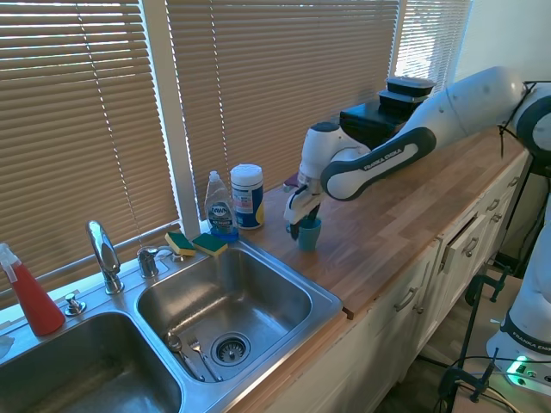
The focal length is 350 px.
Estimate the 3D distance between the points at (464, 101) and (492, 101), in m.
0.046
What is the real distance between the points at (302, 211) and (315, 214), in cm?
12.8
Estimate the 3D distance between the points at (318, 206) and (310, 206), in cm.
7.6
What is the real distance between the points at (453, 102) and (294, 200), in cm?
41.4
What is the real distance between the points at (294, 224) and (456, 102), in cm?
49.9
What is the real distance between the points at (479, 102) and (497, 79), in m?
0.046
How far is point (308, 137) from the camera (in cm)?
84.6
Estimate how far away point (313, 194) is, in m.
0.935
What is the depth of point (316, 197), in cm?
97.2
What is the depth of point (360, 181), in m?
0.755
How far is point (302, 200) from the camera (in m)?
0.902
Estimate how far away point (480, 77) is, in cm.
64.3
